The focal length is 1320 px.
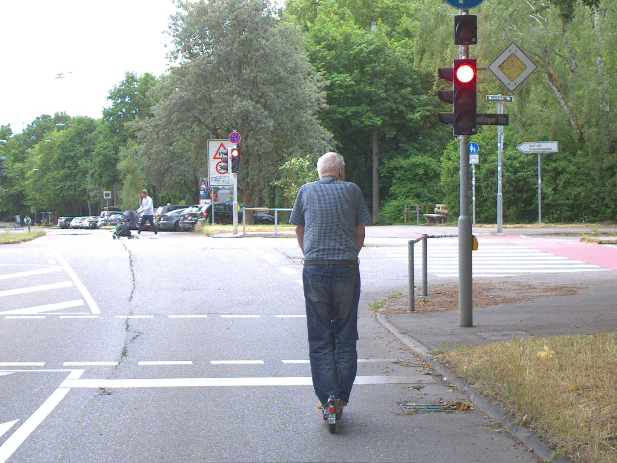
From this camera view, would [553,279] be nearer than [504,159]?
Yes

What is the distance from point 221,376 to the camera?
12094mm

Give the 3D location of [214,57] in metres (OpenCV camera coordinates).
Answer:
(-3.89, -7.12, 54.35)

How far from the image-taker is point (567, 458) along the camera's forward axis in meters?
7.67

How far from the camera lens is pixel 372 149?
67.1 metres

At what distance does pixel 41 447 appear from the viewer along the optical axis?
8445mm

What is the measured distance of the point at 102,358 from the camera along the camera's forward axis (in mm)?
13069

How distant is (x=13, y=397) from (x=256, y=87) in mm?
44330

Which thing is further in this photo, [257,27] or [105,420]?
[257,27]

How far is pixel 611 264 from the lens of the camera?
2865cm

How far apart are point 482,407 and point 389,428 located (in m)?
1.22

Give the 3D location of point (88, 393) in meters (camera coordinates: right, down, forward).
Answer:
(-1.81, 1.32, 10.87)

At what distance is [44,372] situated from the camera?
1211 centimetres

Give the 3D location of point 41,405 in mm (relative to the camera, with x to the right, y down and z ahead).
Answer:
(-2058, 1333, 10184)

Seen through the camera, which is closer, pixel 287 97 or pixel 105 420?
pixel 105 420

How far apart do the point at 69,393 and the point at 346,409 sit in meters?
2.92

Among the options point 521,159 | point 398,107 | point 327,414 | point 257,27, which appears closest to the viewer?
point 327,414

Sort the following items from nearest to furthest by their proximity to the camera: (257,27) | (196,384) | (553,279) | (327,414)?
(327,414), (196,384), (553,279), (257,27)

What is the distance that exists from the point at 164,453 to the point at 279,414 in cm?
168

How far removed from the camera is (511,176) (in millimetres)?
42405

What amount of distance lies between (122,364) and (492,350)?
143 inches

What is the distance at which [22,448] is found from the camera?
27.5ft

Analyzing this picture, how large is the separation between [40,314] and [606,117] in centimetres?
3171
